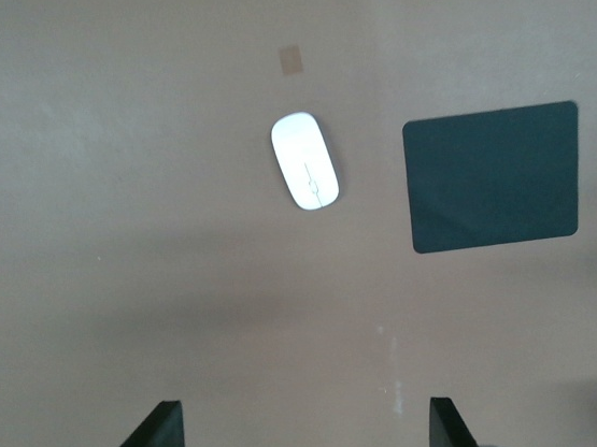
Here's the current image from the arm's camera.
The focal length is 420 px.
[request] is the gripper right of the mouse
Yes or no?
[reply] Yes
[request] Forward distance along the approach axis, fingertips to the mouse?
[reply] 33.8 cm
[request] Give the vertical distance between the gripper's pointing direction and the mouse in the hand-mounted camera view.
[reply] 15.7 cm up
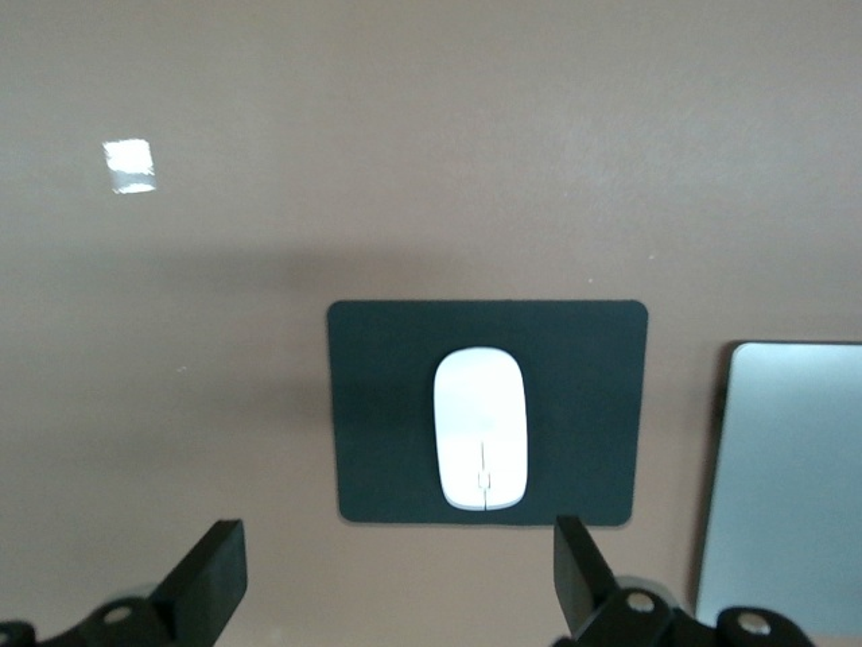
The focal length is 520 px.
[request] is the gripper right of the mouse
Yes or no?
[reply] No
[request] Forward distance along the approach axis, fingertips to the mouse?
[reply] 16.7 cm
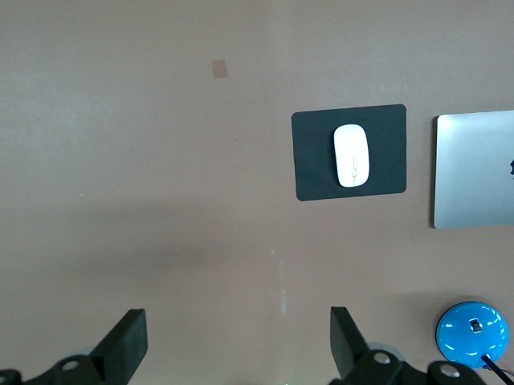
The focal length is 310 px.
[request] is the gripper right of the mouse near <350, 140>
Yes or no?
[reply] No
[request] Forward distance along the approach axis, fingertips to the mouse near <350, 140>?
[reply] 39.6 cm
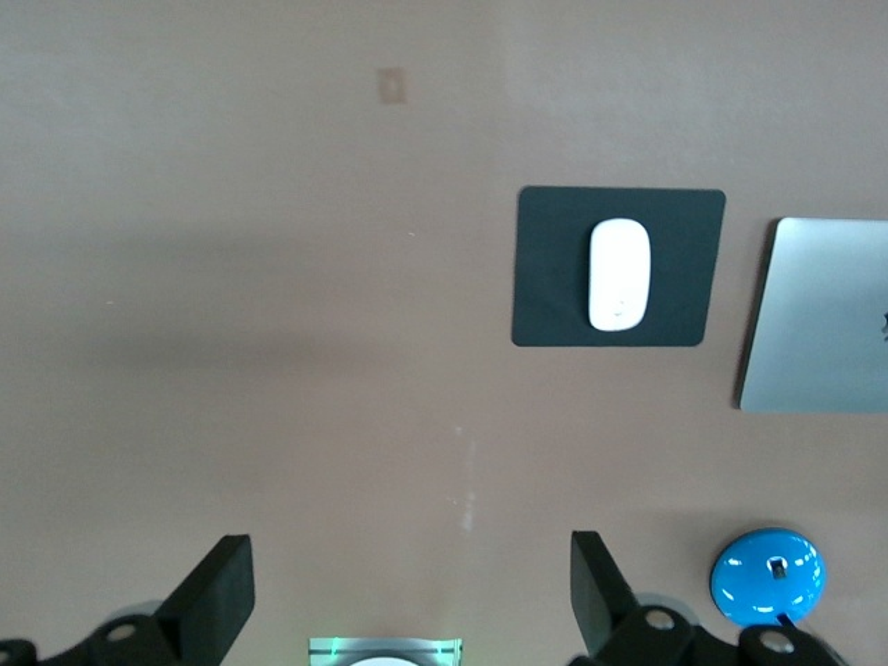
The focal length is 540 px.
[request] is the gripper right of the mouse
Yes or no?
[reply] No
[request] Forward distance along the approach axis, fingertips to the mouse?
[reply] 36.6 cm
